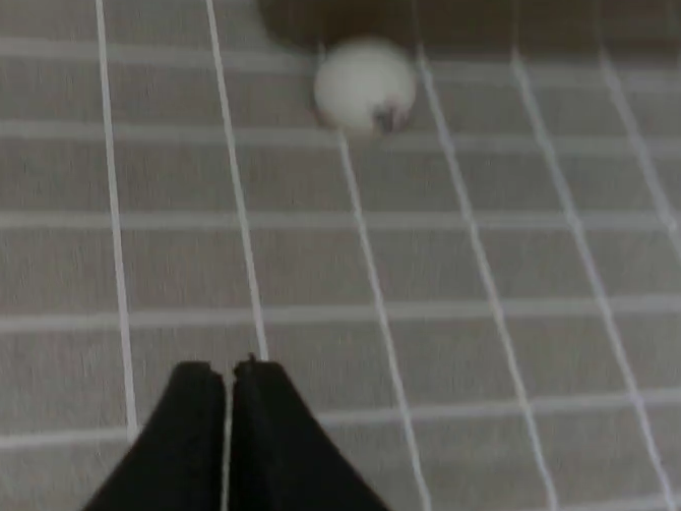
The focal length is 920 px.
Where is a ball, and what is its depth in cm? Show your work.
Location: (365, 86)
Opposite edges: (313, 88), (416, 88)
Apparent size = 416 − 313 = 103 px
Real size ≈ 4.1 cm
Distance from the camera = focal length × real size ÷ apparent size = 920 × 4.1 ÷ 103 = 36.6 cm
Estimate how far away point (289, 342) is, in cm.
31.2
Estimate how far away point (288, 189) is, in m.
0.341
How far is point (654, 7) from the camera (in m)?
0.392
